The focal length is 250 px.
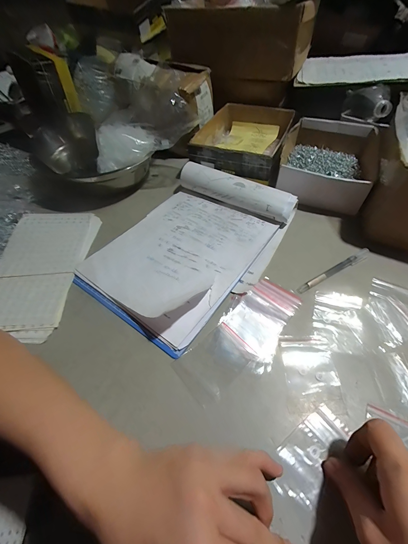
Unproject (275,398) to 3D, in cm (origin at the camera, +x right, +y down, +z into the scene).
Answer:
(7.8, 13.8, 27.1)

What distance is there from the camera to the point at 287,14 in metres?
0.495

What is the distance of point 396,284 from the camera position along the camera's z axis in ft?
1.181

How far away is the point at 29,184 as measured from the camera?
1.887ft

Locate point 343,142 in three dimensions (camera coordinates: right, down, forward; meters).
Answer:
(0.333, -0.310, 0.593)

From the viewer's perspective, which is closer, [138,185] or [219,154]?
[219,154]

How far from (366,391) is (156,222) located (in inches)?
15.69

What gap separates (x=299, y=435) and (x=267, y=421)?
31 mm

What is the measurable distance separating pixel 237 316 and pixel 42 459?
233mm

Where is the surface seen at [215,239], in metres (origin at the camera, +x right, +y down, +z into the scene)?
(0.020, -0.055, 0.421)

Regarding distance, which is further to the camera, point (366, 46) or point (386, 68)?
point (366, 46)

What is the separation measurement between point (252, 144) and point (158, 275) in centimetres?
43.0

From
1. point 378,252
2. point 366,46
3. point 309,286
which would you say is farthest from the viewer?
point 366,46

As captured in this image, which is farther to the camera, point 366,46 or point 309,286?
point 366,46

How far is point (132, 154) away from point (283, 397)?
48.9cm

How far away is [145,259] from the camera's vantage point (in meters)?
0.405

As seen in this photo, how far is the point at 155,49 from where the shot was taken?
738 millimetres

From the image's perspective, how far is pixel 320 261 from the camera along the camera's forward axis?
38.0 centimetres

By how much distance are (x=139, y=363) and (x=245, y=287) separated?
17.4 cm

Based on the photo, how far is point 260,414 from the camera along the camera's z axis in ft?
0.868

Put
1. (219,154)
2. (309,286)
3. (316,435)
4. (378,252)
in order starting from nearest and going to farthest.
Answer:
1. (316,435)
2. (309,286)
3. (378,252)
4. (219,154)

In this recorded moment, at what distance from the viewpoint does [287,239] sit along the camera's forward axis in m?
0.411

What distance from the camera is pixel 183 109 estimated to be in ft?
1.469
